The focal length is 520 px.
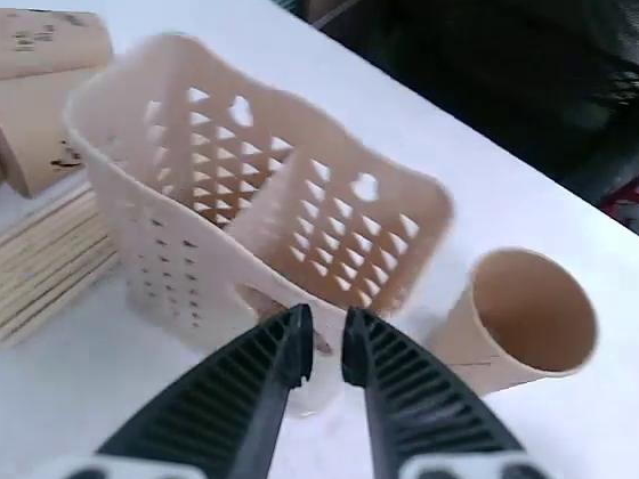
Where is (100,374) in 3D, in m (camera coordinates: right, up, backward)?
(-0.124, -0.076, -0.296)

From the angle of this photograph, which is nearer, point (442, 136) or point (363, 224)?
point (363, 224)

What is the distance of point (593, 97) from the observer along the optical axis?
0.625m

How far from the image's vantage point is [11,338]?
294 mm

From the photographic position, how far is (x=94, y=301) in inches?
12.37

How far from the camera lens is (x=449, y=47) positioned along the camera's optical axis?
0.700 meters

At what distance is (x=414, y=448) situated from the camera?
8.3 centimetres

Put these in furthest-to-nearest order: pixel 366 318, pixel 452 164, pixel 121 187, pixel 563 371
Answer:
pixel 452 164, pixel 563 371, pixel 121 187, pixel 366 318

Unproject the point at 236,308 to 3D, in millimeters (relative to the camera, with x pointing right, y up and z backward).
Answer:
(-37, -30, -230)

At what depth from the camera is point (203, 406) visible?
9.5cm

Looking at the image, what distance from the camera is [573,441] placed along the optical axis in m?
0.335

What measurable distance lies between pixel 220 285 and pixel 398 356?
0.120 metres

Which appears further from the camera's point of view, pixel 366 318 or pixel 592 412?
pixel 592 412

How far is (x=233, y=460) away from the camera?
8.3cm

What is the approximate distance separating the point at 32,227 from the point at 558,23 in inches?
22.98

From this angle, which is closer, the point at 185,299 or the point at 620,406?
the point at 185,299

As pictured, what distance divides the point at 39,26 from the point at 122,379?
0.228 meters

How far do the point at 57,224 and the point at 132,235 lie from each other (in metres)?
0.141

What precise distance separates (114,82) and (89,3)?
27.8 cm

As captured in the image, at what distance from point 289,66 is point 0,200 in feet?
0.798

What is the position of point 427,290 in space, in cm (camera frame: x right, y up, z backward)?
(7.6, -3.6, -36.5)

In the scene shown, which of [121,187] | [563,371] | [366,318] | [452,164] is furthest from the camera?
[452,164]

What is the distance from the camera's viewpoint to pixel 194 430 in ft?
0.291
